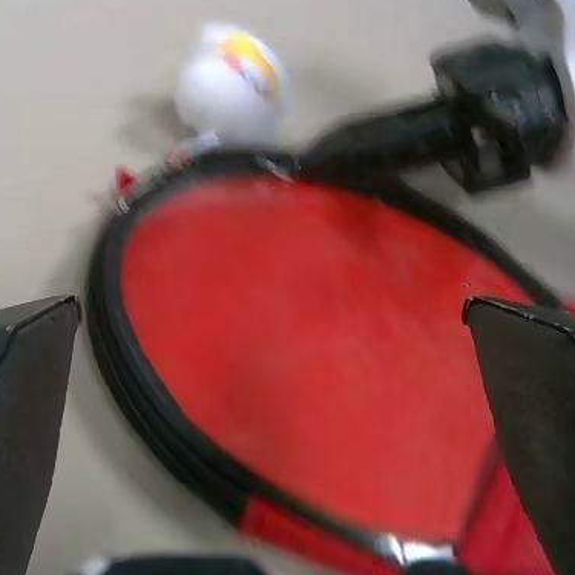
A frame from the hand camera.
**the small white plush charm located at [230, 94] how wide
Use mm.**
54 mm

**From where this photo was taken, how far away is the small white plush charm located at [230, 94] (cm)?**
27.1 cm

